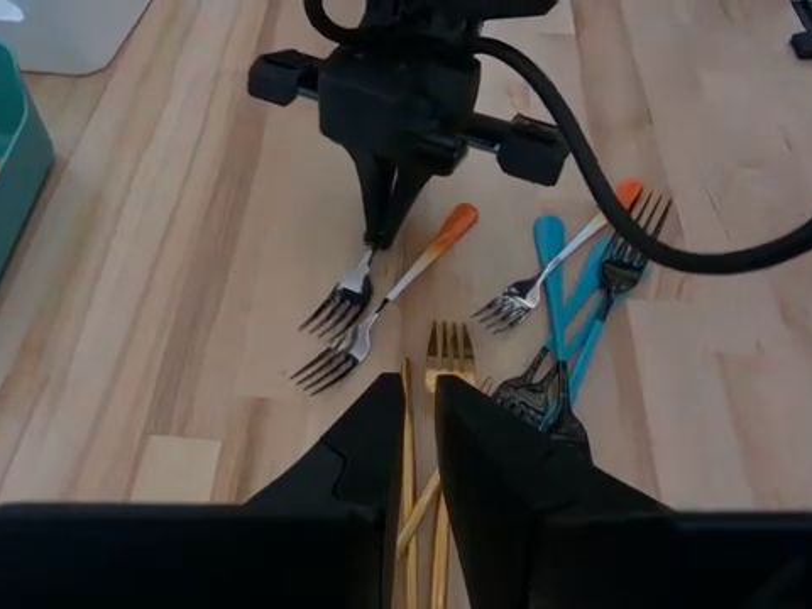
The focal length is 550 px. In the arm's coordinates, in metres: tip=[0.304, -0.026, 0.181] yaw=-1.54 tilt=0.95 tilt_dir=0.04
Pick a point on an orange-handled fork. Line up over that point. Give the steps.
Orange-handled fork: at (340, 357)
Spot straight below the gripper: (406, 569)
Offset right in the picture: about -0.035 m
Offset up in the picture: about 0.113 m
Picture right, in the arm's axes = (cos(yaw), sin(yaw)) = (cos(-1.54), sin(-1.54)) = (0.031, -1.000)
Picture up, in the arm's axes = (-sin(yaw), cos(yaw)) = (1.000, 0.031)
Move = offset right * picture right + offset up * picture up = -0.035 * (0.031, -1.000) + 0.113 * (1.000, 0.031) = (0.112, 0.039) m
Target = tip + move = (0.304, -0.026) + (0.112, 0.039) = (0.416, 0.013) m
Distance to move = sqrt(0.112^2 + 0.039^2) = 0.119 m
Lined up already (within 0.02 m)? 0.119 >= 0.02, so no
